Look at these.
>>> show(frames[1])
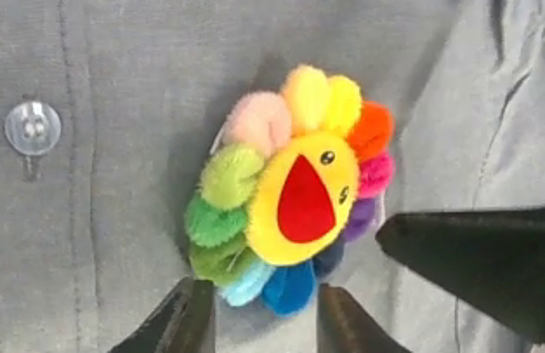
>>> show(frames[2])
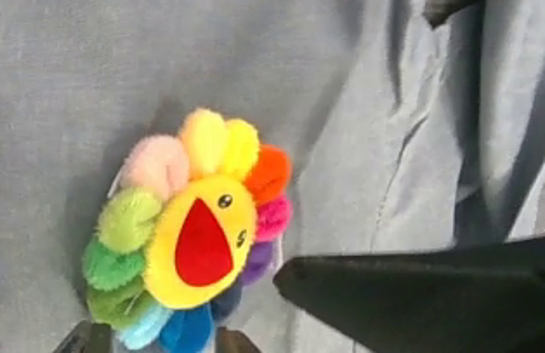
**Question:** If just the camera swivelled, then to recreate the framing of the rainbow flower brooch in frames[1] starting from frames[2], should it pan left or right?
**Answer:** left

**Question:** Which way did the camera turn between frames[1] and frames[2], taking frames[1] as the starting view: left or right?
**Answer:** right

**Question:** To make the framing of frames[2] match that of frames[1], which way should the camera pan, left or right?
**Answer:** left

